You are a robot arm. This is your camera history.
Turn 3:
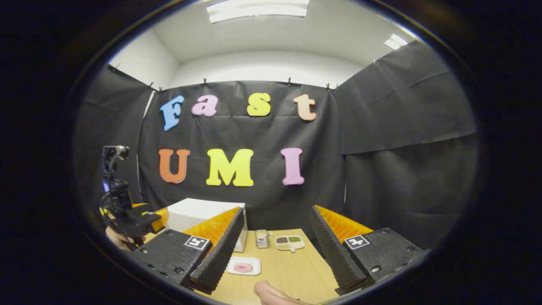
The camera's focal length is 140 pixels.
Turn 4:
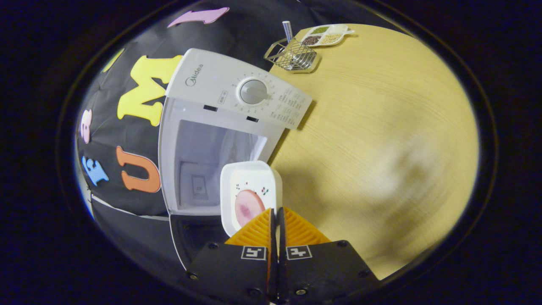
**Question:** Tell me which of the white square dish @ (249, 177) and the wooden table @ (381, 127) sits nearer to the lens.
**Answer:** the wooden table

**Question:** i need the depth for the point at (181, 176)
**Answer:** 0.379 m

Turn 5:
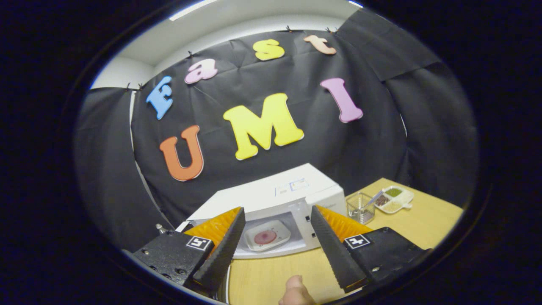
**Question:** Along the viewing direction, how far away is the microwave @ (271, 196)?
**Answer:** 0.361 m

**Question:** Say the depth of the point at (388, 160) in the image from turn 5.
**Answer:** 0.639 m

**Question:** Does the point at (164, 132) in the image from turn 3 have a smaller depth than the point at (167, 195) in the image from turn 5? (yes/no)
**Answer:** no

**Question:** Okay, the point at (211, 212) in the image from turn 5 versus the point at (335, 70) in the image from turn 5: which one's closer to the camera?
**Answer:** the point at (211, 212) in the image from turn 5

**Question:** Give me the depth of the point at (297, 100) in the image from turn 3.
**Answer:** 1.122 m

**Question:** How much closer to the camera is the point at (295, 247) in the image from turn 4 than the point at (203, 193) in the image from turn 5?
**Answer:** 0.587 m

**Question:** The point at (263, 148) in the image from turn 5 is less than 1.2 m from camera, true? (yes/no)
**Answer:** yes

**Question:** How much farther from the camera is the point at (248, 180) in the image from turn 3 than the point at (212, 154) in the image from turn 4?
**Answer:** 0.531 m

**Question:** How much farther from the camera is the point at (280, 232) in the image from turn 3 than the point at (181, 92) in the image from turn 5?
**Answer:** 0.242 m

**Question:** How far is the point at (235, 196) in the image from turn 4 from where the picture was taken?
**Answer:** 0.223 m

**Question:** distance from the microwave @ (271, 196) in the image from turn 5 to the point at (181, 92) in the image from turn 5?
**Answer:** 0.846 m

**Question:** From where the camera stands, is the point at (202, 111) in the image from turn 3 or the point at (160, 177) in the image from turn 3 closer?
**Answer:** the point at (160, 177) in the image from turn 3

